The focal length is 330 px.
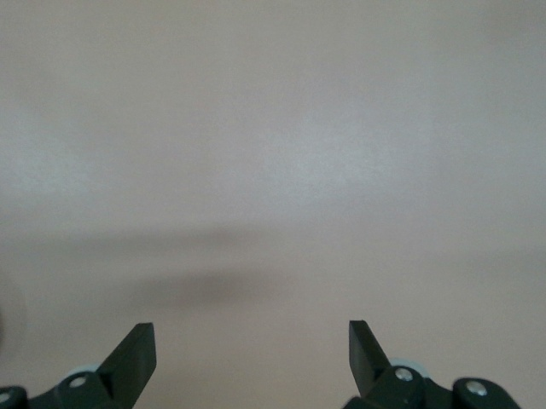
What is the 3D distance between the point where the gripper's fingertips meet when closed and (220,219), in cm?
34.1

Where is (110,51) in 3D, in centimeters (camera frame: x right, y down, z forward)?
(-24.3, -22.9, 48.4)

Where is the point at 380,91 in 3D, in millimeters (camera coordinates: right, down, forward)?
(157, -171, 491)

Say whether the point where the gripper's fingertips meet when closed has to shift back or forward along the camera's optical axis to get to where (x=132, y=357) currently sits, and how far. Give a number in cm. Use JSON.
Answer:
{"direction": "back", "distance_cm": 3.8}

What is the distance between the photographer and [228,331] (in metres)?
0.501

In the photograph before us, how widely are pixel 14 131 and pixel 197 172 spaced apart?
27.8 centimetres

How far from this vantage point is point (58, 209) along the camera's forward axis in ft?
1.612

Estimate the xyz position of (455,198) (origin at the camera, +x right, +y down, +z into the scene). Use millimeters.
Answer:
(274, -11, 499)

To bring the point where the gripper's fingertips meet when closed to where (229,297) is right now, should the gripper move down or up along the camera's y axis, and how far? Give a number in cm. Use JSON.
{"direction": "down", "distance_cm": 8.0}

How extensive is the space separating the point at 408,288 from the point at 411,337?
78mm

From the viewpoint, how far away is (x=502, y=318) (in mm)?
506

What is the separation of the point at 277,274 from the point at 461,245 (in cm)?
28.5

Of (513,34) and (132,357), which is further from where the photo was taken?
(513,34)

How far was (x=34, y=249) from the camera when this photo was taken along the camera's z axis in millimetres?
493

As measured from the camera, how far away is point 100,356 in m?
0.499

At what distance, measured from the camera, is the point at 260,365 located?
0.503 m

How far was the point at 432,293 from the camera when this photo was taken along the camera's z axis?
19.83 inches

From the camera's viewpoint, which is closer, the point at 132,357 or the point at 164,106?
the point at 132,357

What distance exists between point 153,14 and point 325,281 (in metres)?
0.473

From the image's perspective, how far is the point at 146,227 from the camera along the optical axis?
49.4cm

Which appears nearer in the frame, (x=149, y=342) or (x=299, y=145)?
(x=149, y=342)

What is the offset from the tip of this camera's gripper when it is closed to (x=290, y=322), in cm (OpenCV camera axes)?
(3.5, 11.8, 33.8)

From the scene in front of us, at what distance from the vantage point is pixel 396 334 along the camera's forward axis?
505 mm

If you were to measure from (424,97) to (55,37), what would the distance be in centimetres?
55.5

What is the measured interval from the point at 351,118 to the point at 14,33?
512 millimetres
